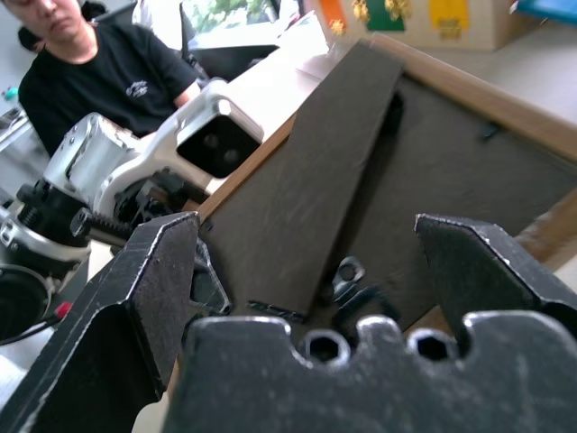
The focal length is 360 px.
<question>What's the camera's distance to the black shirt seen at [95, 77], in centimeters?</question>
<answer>92.0 centimeters, roughly.</answer>
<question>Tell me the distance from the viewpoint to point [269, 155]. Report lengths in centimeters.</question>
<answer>About 20.7 centimeters.</answer>
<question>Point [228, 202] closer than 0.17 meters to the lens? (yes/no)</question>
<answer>no</answer>
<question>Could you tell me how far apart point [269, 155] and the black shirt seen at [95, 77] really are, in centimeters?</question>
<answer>About 92.3 centimeters, straight-line.</answer>
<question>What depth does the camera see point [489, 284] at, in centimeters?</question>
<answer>It's roughly 7.0 centimeters from the lens.</answer>
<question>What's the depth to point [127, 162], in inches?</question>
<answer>About 8.3 inches.</answer>
